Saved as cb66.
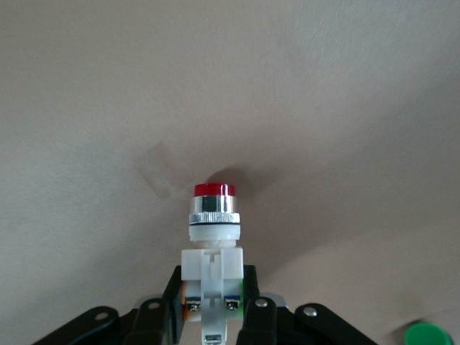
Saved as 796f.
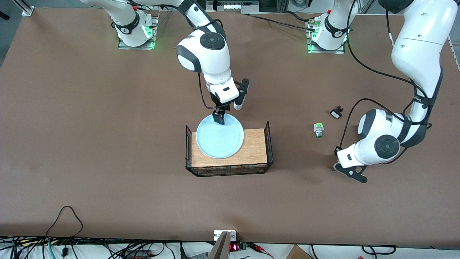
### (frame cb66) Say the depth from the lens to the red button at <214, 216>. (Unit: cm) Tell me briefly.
14.3 cm from the camera.

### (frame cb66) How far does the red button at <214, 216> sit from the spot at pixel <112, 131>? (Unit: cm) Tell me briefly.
They're about 7.8 cm apart.

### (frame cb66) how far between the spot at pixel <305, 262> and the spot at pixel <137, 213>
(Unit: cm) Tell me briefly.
Estimated: 11.0 cm.

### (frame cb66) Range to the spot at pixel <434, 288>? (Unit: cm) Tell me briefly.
The spot at pixel <434, 288> sits about 17.9 cm away.

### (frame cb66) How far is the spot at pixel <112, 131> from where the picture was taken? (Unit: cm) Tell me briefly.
The spot at pixel <112, 131> sits about 16.4 cm away.

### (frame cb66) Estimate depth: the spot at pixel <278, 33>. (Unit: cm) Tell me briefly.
Around 14.9 cm.

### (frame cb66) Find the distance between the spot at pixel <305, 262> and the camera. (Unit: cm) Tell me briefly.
I'd say 17.9 cm.

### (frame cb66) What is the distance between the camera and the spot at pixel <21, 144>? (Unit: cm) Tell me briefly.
Roughly 16.8 cm from the viewpoint.

